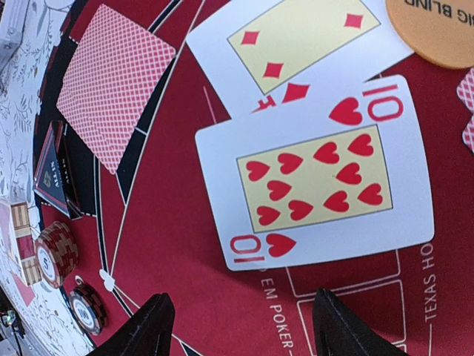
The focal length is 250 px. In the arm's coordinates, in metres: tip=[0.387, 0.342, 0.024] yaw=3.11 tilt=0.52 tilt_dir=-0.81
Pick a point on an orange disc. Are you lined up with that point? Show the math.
Orange disc: at (437, 29)
Where the gripper would land: (252, 291)
Error right in the picture ≈ 0.078 m
Error up in the picture ≈ 0.108 m
Picture right, in the arm's axes = (cos(yaw), sin(yaw)) = (cos(3.11), sin(3.11)) = (-1.000, 0.032)
Picture up, in the arm's axes = (-sin(yaw), cos(yaw)) = (-0.032, -1.000)
Move = error right × picture right + error up × picture up = 0.078 × (-1.000, 0.032) + 0.108 × (-0.032, -1.000) = (-0.081, -0.106) m
Target = tip + move = (0.387, 0.342) + (-0.081, -0.106) = (0.306, 0.236) m
Length of the move = √((-0.081)² + (-0.106)²) = 0.133 m
Lined up (within 0.02 m)? 0.133 ≥ 0.02, so no
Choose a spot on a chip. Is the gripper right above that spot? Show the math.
Chip: at (87, 307)
Where the gripper would land: (252, 291)
Error right in the picture ≈ -0.124 m
Error up in the picture ≈ -0.045 m
Picture right, in the arm's axes = (cos(yaw), sin(yaw)) = (cos(3.11), sin(3.11)) = (-1.000, 0.032)
Picture up, in the arm's axes = (-sin(yaw), cos(yaw)) = (-0.032, -1.000)
Move = error right × picture right + error up × picture up = -0.124 × (-1.000, 0.032) + (-0.045) × (-0.032, -1.000) = (0.125, 0.041) m
Target = tip + move = (0.387, 0.342) + (0.125, 0.041) = (0.512, 0.383) m
Length of the move = √(0.125² + 0.041²) = 0.132 m
Lined up (within 0.02 m)? 0.132 ≥ 0.02, so no
